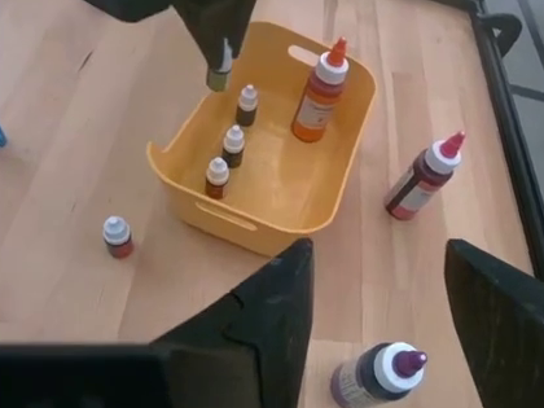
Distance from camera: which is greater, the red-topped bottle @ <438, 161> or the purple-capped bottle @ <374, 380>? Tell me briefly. The farther one is the red-topped bottle.
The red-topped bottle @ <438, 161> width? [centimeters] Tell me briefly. Around 3.2 cm, I'd say.
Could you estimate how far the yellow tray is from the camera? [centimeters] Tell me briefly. About 39.9 cm from the camera.
